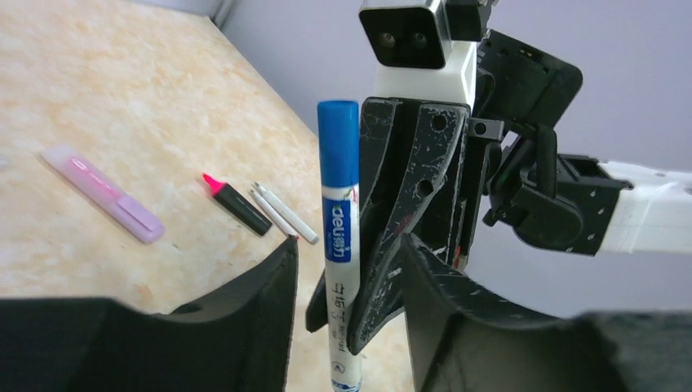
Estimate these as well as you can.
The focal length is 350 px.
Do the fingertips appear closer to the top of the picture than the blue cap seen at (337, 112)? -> No.
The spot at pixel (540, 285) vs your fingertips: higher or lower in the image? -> Lower.
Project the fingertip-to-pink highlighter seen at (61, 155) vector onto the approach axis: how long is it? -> 14.7 centimeters.
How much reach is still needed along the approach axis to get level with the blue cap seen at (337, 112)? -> 2.0 centimeters.
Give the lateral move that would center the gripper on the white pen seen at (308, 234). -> 5.7 centimeters to the left.
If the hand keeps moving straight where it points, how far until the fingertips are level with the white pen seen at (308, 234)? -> 18.1 centimeters.
